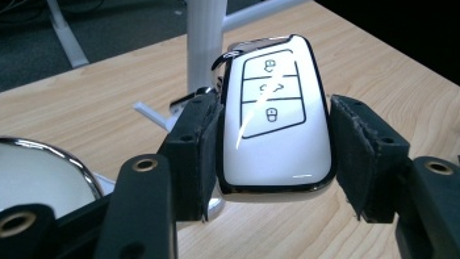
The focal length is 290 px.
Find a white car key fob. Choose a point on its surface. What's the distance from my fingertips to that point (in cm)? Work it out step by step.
Where the fingertips would meet: at (271, 117), depth: about 11.2 cm
White car key fob: at (275, 161), depth: about 8.7 cm
Forward = object depth - fingertip depth = 8.7 - 11.2 = -2.5 cm
Right of the fingertips: about -0.1 cm
Down from the fingertips: about 1.2 cm
Total distance = sqrt(forward^2 + right^2 + down^2) = sqrt((-2.5)^2 + (-0.1)^2 + 1.2^2) = 2.8 cm
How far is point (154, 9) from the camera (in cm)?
173.9
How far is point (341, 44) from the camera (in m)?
0.51
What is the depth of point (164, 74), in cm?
39.5
